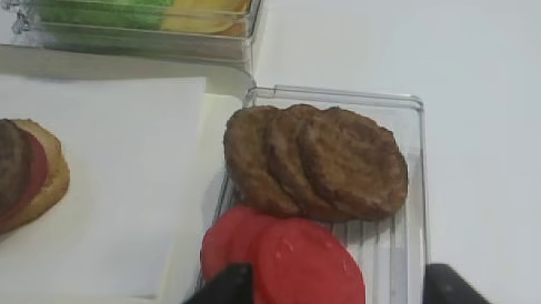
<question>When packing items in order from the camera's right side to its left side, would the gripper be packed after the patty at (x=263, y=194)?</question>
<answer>no</answer>
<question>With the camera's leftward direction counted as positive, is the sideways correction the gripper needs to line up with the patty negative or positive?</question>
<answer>positive</answer>
